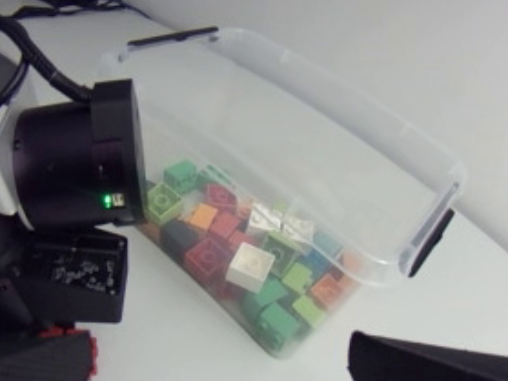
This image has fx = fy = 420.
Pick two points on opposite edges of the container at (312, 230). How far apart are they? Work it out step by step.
Actual span: about 23.1 cm
Edge pixels: (171, 255), (339, 81)
Span in pixels = sqrt((339 - 171)^2 + (255 - 81)^2) = 242 px
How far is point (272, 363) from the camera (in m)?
0.353
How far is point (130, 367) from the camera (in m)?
0.323
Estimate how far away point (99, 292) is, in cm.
19.5
